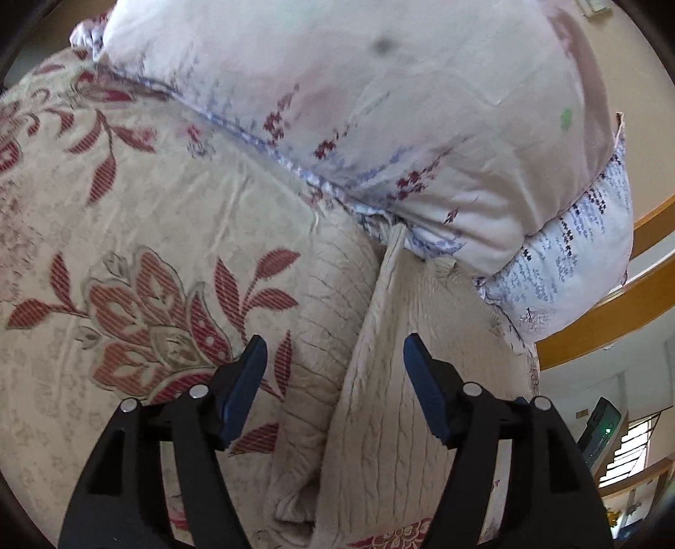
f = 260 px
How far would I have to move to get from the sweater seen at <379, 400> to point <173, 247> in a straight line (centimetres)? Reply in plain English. distance from the sweater seen at <379, 400> to point <173, 247> is roughly 15.3cm
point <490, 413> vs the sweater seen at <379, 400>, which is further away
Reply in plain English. Checking point <490, 413> against the sweater seen at <379, 400>, the farther from the camera turns out to be the sweater seen at <379, 400>.
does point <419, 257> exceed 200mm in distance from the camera yep
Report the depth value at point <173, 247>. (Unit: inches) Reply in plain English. In this image, the depth of point <173, 247> is roughly 4.5in.
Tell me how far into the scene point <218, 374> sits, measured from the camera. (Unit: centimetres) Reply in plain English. The camera is separated from point <218, 374> by 8.2cm.
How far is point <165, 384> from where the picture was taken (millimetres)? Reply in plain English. The estimated depth of point <165, 384> from the camera is 87mm.
